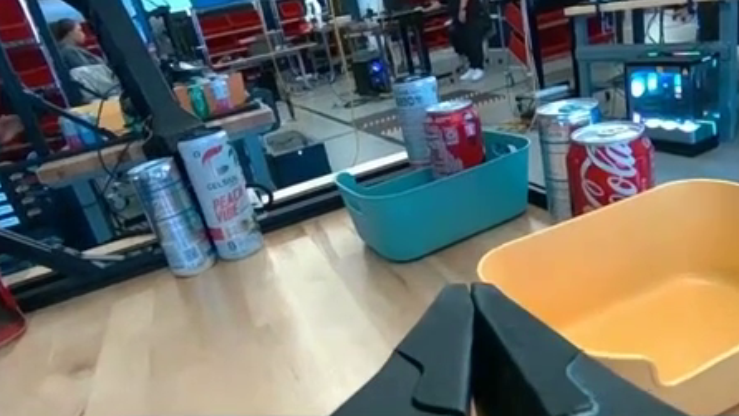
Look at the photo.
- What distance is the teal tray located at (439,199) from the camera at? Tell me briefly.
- I'd say 20 inches.
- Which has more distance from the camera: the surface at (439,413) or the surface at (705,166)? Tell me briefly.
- The surface at (705,166).
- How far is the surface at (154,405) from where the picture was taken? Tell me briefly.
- It's roughly 17 inches from the lens.
